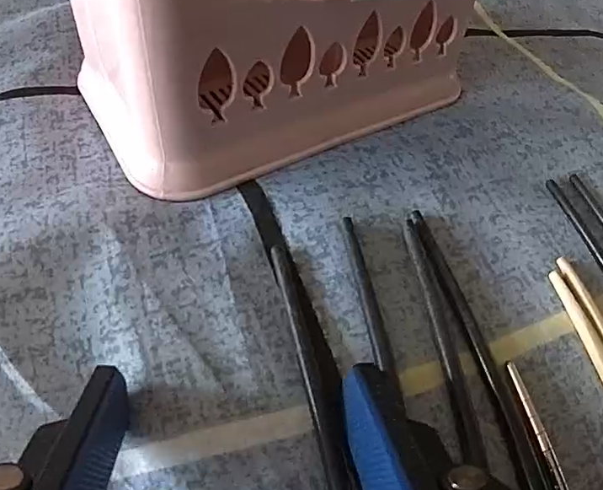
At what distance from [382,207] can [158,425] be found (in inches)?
3.69

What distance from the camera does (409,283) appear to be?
0.147m

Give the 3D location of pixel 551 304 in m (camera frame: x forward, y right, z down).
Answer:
(0.147, 0.078, 0.018)

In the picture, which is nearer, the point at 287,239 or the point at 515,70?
the point at 287,239

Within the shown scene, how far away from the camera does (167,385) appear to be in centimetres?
12.0

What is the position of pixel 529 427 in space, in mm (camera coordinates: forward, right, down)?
(122, 61, 47)

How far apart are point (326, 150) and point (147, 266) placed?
0.073 meters

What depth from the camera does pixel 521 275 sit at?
153 millimetres

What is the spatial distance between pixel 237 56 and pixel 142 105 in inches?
1.20

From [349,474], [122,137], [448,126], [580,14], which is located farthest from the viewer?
[580,14]

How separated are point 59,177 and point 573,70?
0.247m

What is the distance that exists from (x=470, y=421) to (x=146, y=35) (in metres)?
0.127

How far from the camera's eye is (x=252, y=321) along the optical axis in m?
0.134

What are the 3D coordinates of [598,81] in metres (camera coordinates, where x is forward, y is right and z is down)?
(0.233, 0.160, -0.084)

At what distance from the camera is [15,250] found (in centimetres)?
13.7

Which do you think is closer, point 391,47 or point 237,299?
point 237,299

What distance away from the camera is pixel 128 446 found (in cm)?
10.9

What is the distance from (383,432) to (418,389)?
0.039 metres

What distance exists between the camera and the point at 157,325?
12.9 cm

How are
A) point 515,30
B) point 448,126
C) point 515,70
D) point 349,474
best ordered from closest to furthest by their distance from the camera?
point 349,474 < point 448,126 < point 515,70 < point 515,30

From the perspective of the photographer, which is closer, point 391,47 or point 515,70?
point 391,47

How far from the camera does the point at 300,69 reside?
155mm

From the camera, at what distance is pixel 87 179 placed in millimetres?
160
